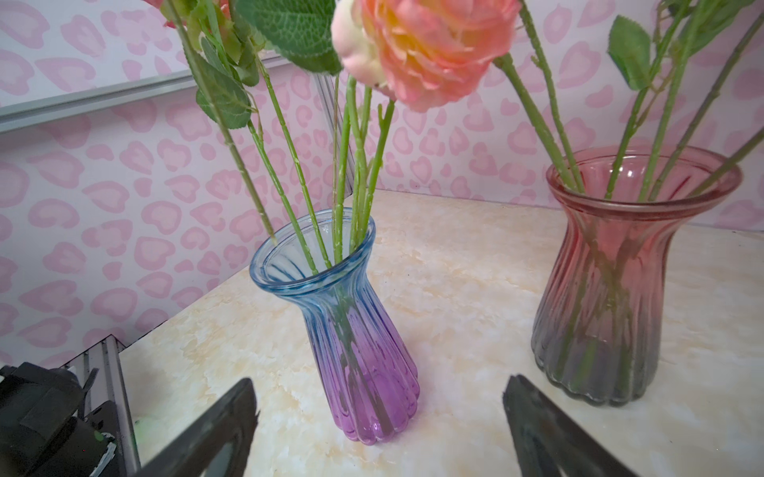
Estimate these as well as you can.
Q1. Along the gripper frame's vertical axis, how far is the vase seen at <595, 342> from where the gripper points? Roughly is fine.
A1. 9 centimeters down.

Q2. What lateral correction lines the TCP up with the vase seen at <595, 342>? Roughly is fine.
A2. 19 centimeters to the right.

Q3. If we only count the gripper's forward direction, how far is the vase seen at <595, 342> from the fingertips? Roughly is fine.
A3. Roughly 11 centimeters.

